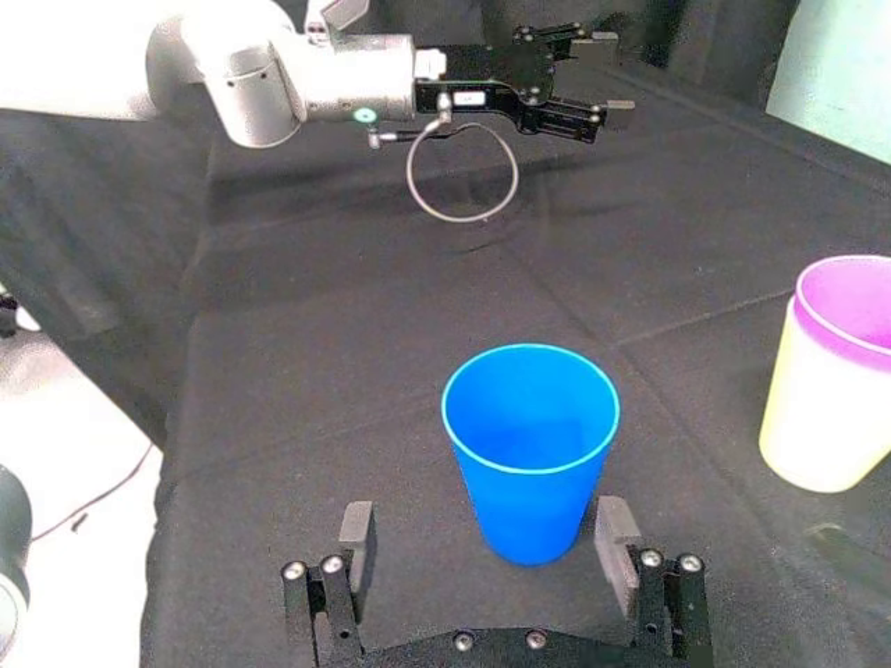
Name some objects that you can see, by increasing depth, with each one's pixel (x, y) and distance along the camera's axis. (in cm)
1. yellow cup: [826, 426], 22.4 cm
2. purple cup: [842, 304], 23.6 cm
3. blue plastic cup: [532, 427], 24.8 cm

